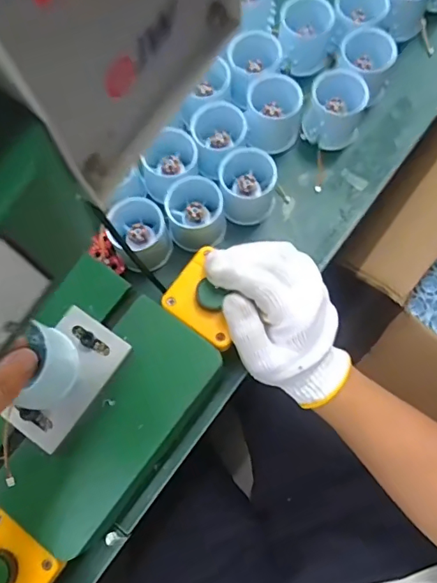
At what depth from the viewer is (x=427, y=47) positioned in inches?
21.53

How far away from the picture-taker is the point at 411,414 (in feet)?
1.392

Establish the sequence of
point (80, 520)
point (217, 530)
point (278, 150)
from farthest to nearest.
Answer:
1. point (217, 530)
2. point (278, 150)
3. point (80, 520)

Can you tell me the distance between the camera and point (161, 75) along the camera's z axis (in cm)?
15.4

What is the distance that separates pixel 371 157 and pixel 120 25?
42.0 cm

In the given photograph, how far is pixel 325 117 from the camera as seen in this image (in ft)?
1.558

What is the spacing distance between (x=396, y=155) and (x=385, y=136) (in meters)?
0.024

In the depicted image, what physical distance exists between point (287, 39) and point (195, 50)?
39.9 cm

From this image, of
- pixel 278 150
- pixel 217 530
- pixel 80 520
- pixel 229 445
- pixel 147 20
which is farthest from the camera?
pixel 229 445

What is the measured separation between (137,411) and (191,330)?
0.076m

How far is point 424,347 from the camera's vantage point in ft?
2.355

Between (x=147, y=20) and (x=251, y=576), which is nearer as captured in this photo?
(x=147, y=20)

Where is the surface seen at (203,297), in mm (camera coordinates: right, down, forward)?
(-12, 5, 393)

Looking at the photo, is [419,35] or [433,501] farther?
[419,35]

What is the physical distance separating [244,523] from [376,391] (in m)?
0.257

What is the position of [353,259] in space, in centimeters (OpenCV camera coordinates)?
(22.1, -5.2, 80.7)

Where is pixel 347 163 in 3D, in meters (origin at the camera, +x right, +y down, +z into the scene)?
(0.131, -0.129, 0.504)

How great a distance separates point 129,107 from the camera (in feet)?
0.486

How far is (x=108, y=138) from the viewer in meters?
0.147

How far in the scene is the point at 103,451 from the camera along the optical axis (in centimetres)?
36.5

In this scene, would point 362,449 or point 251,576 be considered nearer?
point 362,449

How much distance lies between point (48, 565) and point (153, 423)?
0.125 meters

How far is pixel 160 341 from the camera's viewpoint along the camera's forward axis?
38.6 centimetres
